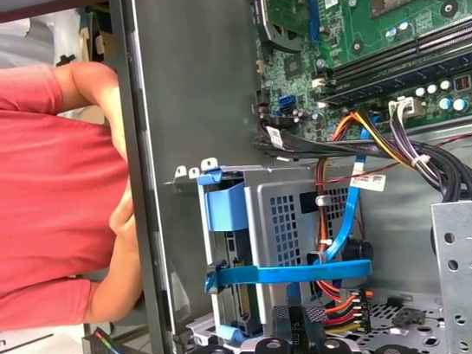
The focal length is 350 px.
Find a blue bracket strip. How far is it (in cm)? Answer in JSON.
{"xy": [223, 276], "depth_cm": 16.5}
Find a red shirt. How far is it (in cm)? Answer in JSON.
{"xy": [64, 174], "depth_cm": 67.9}
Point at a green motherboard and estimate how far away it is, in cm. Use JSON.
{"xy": [370, 16], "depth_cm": 28.9}
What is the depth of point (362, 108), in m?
0.294
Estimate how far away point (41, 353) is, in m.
2.365
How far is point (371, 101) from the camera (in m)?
0.290
